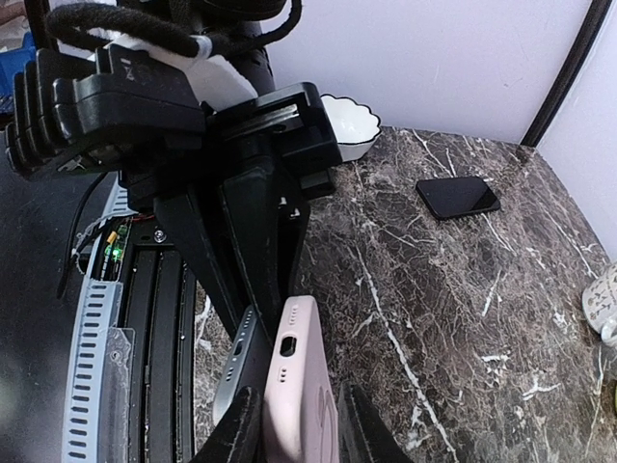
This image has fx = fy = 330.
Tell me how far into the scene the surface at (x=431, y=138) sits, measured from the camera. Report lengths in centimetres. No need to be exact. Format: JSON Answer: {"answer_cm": 56}
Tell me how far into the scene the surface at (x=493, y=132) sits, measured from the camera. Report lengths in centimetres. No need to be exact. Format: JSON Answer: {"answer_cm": 65}
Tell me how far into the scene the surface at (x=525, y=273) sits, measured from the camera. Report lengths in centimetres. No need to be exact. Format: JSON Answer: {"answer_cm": 39}
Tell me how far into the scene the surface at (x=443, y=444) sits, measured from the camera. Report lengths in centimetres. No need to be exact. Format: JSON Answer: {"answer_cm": 25}
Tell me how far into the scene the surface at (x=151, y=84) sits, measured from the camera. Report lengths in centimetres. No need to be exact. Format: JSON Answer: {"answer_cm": 7}
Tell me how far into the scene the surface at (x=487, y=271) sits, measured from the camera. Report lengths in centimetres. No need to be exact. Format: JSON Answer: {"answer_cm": 38}
